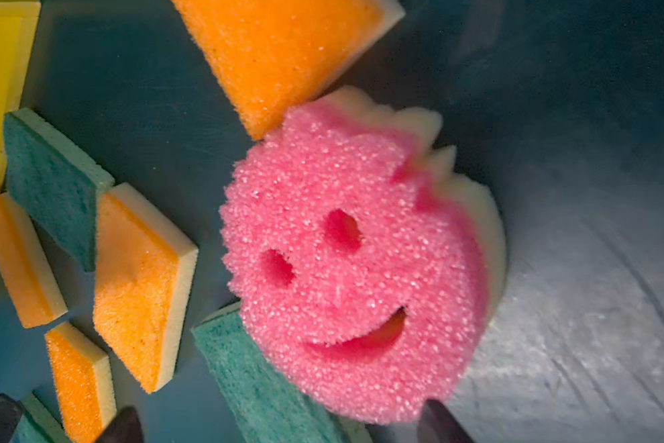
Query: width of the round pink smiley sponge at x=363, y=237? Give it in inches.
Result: My estimate is 4.1 in.
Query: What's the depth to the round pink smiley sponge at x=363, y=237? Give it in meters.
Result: It's 0.140 m away.
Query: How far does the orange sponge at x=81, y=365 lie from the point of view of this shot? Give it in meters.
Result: Approximately 0.374 m.
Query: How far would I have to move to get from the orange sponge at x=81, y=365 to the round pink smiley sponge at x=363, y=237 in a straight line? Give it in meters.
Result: Just about 0.327 m.
